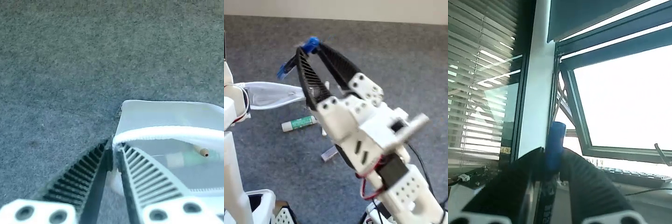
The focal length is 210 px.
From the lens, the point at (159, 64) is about 0.30 m away.
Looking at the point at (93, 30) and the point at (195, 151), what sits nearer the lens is the point at (195, 151).
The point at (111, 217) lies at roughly 0.26 m from the camera.
